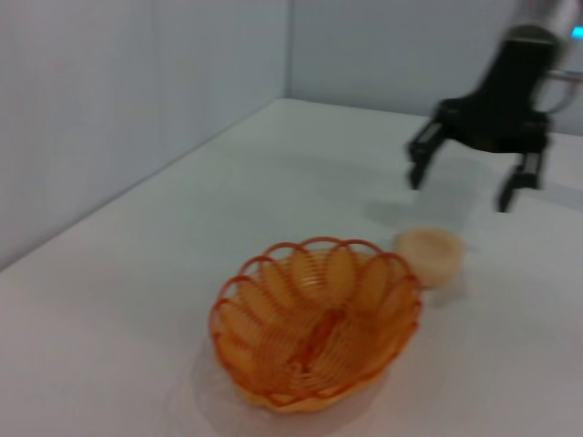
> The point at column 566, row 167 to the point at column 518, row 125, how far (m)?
0.330 m
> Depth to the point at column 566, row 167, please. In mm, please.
732 mm
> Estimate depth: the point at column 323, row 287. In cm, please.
44.0 cm
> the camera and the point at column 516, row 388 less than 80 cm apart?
Yes
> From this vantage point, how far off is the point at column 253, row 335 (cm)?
39.0 cm
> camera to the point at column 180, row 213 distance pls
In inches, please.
22.9 in
